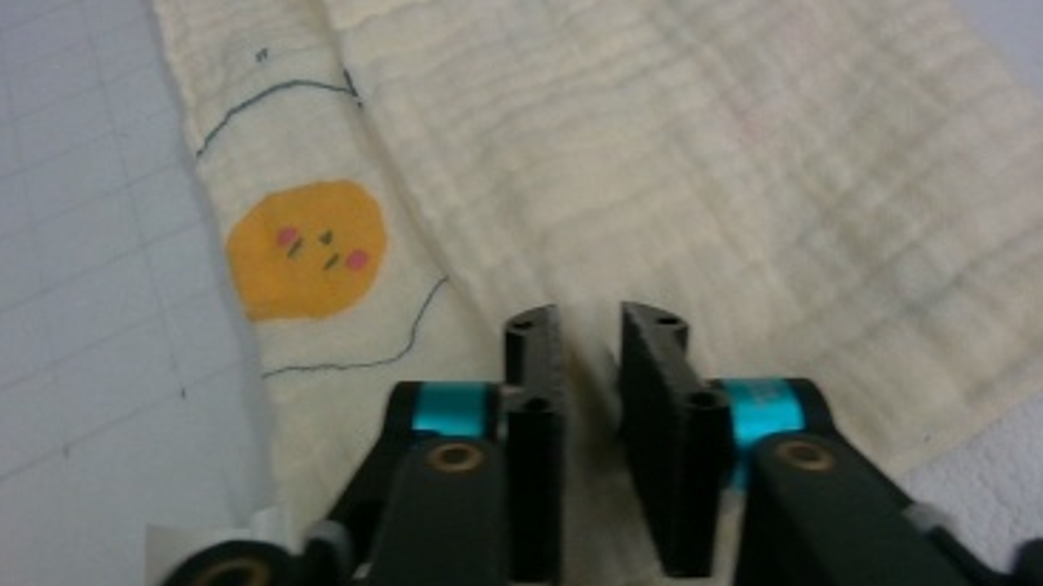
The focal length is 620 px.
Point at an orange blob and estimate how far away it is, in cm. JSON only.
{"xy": [305, 246], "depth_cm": 13.4}
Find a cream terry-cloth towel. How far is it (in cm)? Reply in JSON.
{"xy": [774, 163], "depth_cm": 13.2}
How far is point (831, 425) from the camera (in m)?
0.076
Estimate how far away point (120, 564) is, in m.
0.108
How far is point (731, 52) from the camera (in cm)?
14.7
